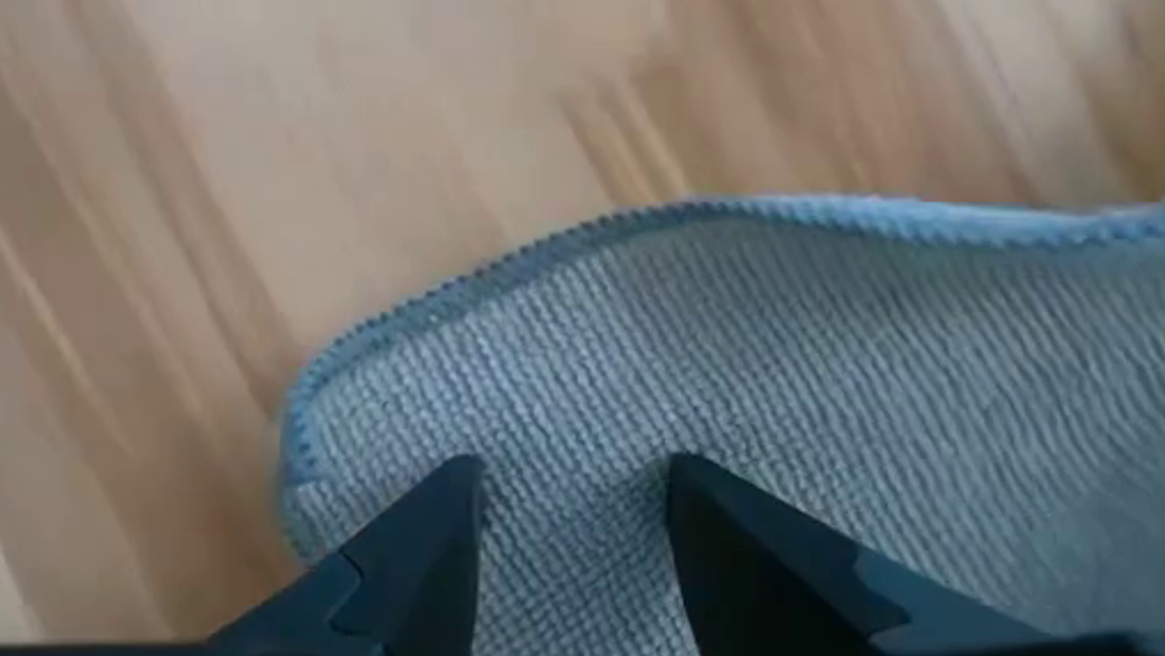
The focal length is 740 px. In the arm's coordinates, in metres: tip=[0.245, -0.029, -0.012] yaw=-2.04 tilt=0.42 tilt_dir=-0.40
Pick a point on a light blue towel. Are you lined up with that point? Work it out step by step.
Light blue towel: at (945, 365)
Where the gripper would land: (582, 484)
Offset right in the image ≈ 0.053 m
Offset up in the image ≈ 0.018 m
Image right, in the arm's axes = (cos(yaw), sin(yaw)) = (cos(-2.04), sin(-2.04)) = (-0.452, -0.892)
Image up, in the arm's axes = (-sin(yaw), cos(yaw)) = (0.892, -0.452)
Move = offset right * image right + offset up * image up = 0.053 * (-0.452, -0.892) + 0.018 * (0.892, -0.452) = (-0.008, -0.055) m
New position = tip + move = (0.245, -0.029) + (-0.008, -0.055) = (0.237, -0.084) m
Length of the move = sqrt((-0.008)^2 + (-0.055)^2) = 0.056 m
Lined up (within 0.02 m)? 0.056 >= 0.02, so no
